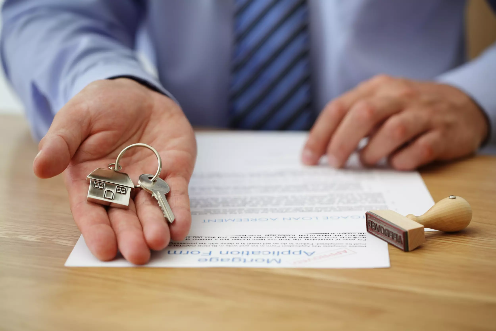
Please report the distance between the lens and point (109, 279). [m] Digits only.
0.289
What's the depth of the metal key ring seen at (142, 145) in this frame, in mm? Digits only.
351
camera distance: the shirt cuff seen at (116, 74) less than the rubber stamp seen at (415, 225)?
No.
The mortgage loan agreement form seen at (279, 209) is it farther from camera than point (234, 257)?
Yes.
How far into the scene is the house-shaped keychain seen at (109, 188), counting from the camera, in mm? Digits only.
328
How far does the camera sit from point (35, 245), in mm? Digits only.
328
